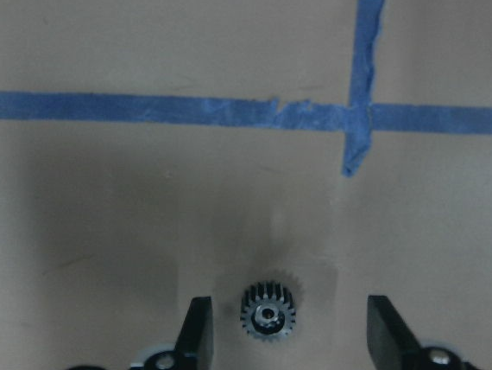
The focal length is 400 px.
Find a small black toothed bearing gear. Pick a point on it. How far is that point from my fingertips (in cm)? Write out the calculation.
Where the fingertips would meet: pixel (288, 315), depth: about 16.0 cm
Small black toothed bearing gear: pixel (268, 312), depth: about 16.1 cm
Ahead = object depth - fingertip depth = 16.1 - 16.0 = 0.1 cm
Right of the fingertips: about -0.8 cm
Down from the fingertips: about -0.1 cm
Straight-line distance = sqrt(ahead^2 + right^2 + down^2) = sqrt(0.1^2 + (-0.8)^2 + (-0.1)^2) = 0.8 cm
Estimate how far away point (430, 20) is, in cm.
13.8
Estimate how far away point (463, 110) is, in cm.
14.6
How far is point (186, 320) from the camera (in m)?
0.134
